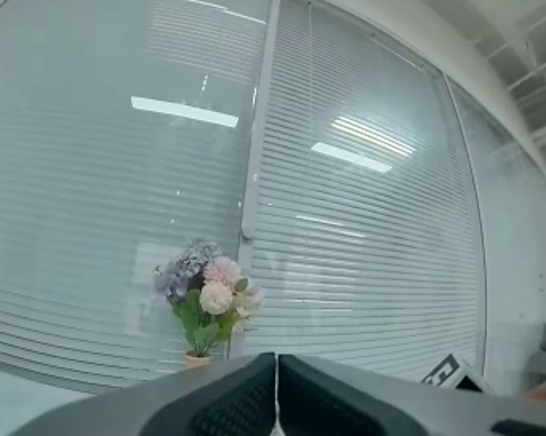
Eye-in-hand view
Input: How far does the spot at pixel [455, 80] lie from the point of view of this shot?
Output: 124.2 centimetres
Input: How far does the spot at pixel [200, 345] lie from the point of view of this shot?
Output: 35.6 centimetres
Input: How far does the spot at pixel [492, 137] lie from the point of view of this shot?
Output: 130.1 centimetres
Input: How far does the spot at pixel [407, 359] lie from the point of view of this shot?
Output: 63.0 centimetres
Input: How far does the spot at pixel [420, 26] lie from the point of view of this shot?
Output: 131.9 centimetres
